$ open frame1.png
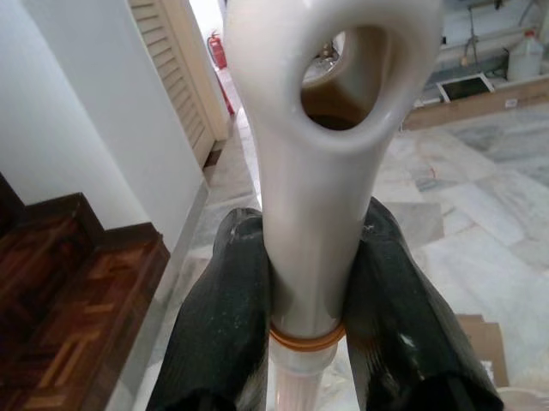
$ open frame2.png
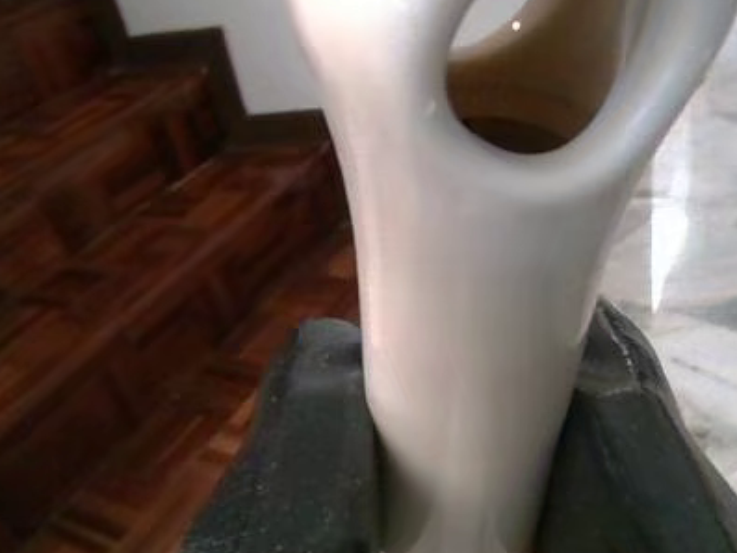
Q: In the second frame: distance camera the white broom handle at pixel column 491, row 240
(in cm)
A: 5.7 centimetres from the camera.
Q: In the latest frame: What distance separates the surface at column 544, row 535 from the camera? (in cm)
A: About 7.4 centimetres from the camera.
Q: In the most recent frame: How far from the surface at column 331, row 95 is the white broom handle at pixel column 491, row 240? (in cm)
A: About 1.8 centimetres apart.
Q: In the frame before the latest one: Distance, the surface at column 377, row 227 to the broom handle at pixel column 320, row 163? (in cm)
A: Looks like 3.2 centimetres.
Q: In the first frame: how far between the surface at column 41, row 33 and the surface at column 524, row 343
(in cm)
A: Looks like 142.3 centimetres.
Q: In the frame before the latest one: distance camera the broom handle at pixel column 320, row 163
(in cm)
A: 5.7 centimetres from the camera.
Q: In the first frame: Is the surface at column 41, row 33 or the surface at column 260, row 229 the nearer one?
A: The surface at column 260, row 229 is closer to the camera.
